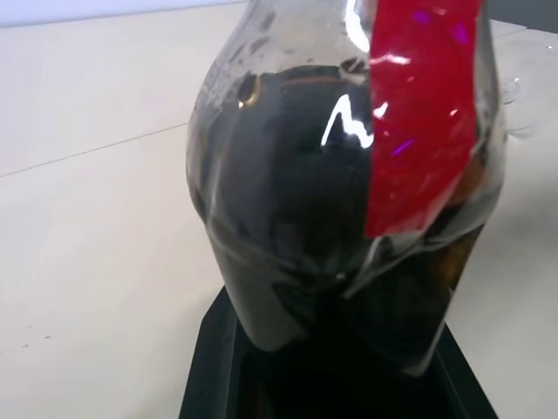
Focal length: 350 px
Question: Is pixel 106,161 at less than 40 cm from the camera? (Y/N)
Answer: Y.

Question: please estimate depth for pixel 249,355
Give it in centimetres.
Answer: About 6.2 cm.

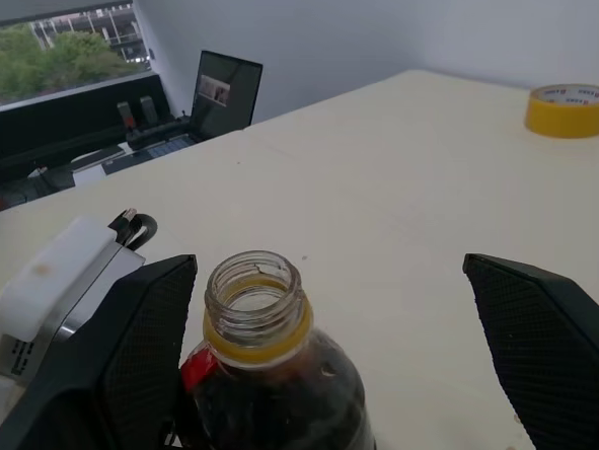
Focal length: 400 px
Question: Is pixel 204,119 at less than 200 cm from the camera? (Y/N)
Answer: Y.

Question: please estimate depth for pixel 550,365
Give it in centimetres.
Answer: About 7.1 cm.

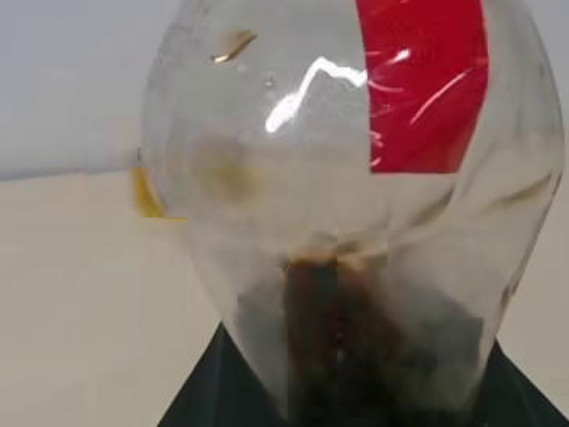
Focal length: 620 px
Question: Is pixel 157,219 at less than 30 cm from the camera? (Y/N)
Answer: N.

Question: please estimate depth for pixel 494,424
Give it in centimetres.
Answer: About 6.6 cm.

